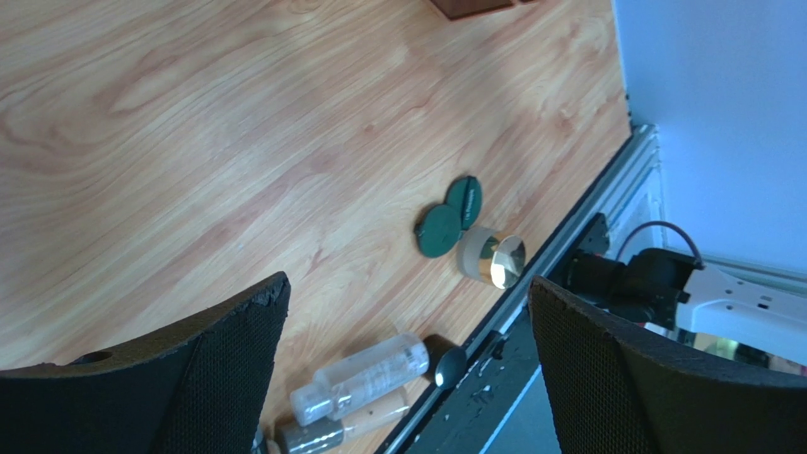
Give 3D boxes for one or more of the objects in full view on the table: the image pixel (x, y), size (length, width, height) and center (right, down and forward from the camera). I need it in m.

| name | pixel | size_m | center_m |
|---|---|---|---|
| clear plastic bottle | [336, 390] | [0.115, 0.034, 0.040] | [-0.038, 0.119, 0.336] |

